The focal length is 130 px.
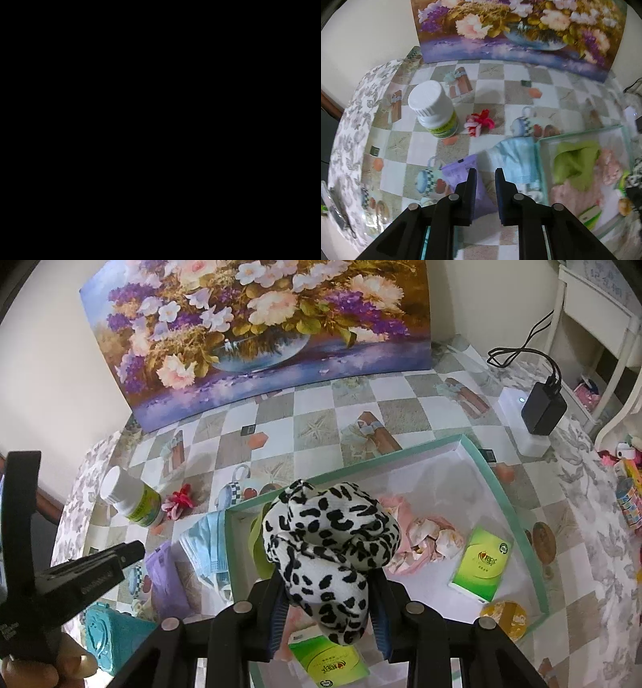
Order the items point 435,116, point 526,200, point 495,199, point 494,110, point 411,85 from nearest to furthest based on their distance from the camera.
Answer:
1. point 526,200
2. point 435,116
3. point 495,199
4. point 494,110
5. point 411,85

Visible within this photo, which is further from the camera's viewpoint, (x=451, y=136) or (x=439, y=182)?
(x=451, y=136)

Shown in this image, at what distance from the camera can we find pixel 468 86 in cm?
28.4

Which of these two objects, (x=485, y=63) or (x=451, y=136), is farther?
(x=485, y=63)

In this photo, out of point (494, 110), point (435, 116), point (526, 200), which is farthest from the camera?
point (494, 110)

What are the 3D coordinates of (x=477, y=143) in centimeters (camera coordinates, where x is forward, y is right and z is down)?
(23.1, -0.7, 2.3)

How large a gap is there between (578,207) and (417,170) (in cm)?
28.7

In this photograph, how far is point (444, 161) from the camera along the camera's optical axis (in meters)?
0.221

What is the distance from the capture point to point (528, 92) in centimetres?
26.7

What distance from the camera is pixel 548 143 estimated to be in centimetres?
21.6

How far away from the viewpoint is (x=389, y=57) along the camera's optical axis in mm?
378

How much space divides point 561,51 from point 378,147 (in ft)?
1.675

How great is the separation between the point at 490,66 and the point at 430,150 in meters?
0.244

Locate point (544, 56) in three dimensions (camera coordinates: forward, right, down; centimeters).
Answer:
(28.5, 16.8, -20.2)

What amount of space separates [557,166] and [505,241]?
0.157 metres

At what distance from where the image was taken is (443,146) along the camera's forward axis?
23.2 cm

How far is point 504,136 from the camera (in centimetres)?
23.3

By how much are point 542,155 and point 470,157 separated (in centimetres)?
12.6

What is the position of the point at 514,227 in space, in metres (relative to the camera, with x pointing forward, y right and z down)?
(0.168, 0.055, 0.160)

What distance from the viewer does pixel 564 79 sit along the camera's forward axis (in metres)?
0.284

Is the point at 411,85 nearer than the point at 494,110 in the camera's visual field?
No

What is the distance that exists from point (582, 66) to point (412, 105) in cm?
43.6

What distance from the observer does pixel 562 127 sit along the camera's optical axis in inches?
9.14
